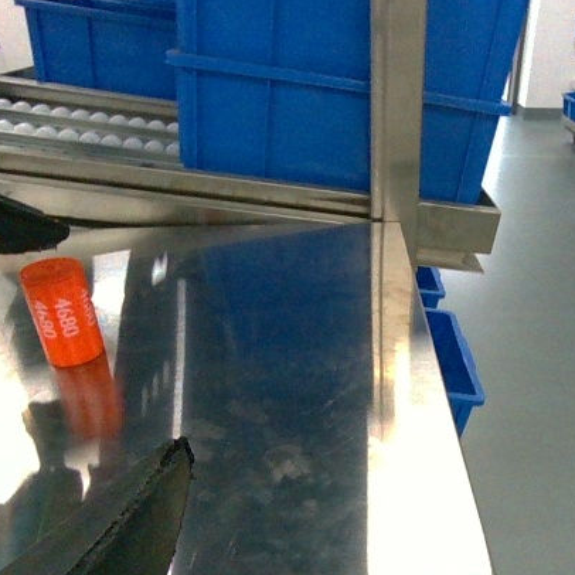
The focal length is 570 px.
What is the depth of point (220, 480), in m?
0.37
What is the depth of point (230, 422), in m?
0.42
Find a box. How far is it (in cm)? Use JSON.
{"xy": [257, 122], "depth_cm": 81.1}
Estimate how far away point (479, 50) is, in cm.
75.7
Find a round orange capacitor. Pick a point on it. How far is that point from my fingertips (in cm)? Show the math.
Where the fingertips would meet: pixel (414, 455), depth ~ 10.1 cm
Round orange capacitor: pixel (54, 285), depth ~ 44.4 cm
Forward = object depth - fingertip depth = 44.4 - 10.1 = 34.3 cm
Right of the fingertips ~ -25.3 cm
Down from the fingertips ~ -5.6 cm
Distance = sqrt(forward**2 + right**2 + down**2) = sqrt(34.3**2 + (-25.3)**2 + (-5.6)**2) = 43.0 cm
